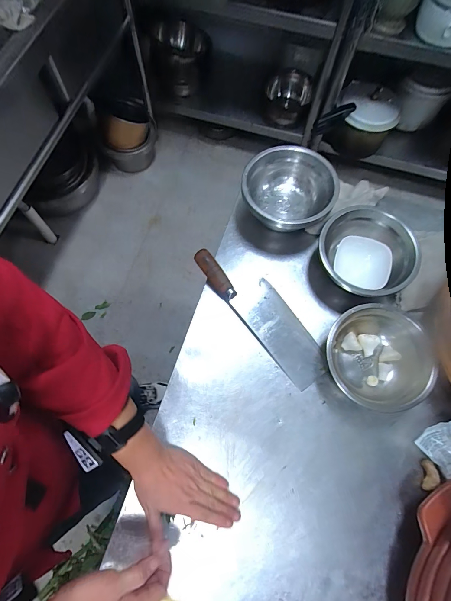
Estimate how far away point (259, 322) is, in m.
0.511
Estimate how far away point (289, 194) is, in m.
0.524
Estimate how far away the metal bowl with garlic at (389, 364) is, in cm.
50.7
